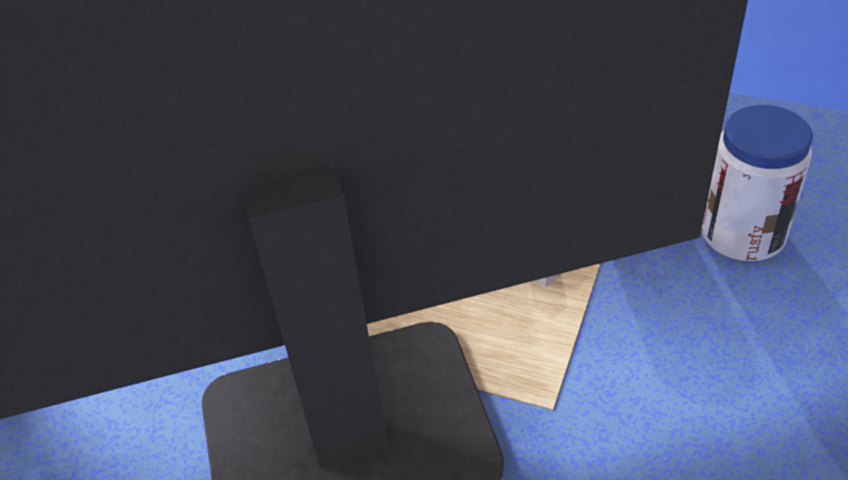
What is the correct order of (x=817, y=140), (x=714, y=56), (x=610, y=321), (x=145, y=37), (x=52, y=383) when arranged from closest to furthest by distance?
(x=145, y=37), (x=714, y=56), (x=52, y=383), (x=610, y=321), (x=817, y=140)

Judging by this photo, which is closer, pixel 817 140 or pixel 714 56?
pixel 714 56

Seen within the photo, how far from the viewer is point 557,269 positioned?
2.215 feet

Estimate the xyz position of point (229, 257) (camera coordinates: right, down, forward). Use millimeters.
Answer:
(-120, 11, 580)

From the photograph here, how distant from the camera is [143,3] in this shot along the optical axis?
0.451 m

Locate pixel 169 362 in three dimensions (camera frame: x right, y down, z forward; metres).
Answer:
(-0.171, 0.082, 0.631)

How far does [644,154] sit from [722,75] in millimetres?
69

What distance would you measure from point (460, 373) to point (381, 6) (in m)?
0.371

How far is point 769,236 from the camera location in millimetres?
824

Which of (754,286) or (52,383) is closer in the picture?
(52,383)

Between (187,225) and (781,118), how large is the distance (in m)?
0.511

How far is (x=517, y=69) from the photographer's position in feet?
1.773

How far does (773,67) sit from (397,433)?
6.401ft

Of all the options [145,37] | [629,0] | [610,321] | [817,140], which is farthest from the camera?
[817,140]

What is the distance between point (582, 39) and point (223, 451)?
42.5cm

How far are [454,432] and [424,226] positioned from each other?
0.673 ft

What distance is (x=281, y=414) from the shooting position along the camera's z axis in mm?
758

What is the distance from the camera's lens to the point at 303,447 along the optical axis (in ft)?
2.411

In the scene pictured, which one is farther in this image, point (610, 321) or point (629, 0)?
point (610, 321)

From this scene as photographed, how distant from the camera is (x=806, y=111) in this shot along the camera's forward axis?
993 millimetres

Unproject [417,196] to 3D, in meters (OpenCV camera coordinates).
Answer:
(-0.004, -0.027, 0.588)

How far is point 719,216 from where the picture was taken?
0.831 metres

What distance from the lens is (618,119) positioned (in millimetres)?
589
